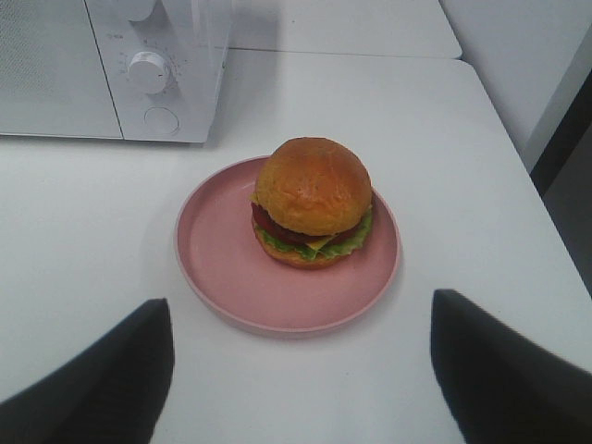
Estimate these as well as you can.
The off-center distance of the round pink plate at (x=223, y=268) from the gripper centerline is 0.061 metres to the left.
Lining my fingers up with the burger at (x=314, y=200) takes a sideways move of 0.019 metres to the right.
